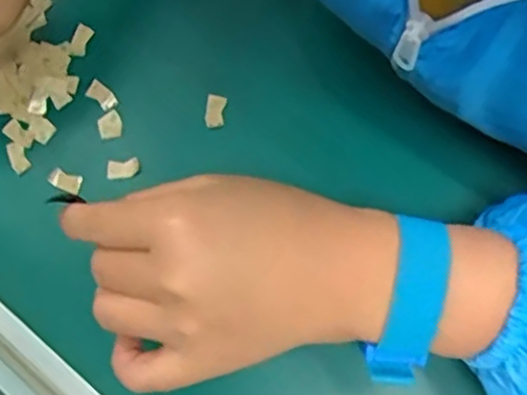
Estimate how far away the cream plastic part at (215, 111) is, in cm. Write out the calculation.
Edges: (217, 95), (212, 129)
Real size ≈ 2.1 cm
Apparent size = sqrt((217 - 212)^2 + (129 - 95)^2) = 34 px
Focal length ≈ 710 px
Distance from the camera = focal length * real size / apparent size = 710 * 2.1 / 34 = 43.9 cm
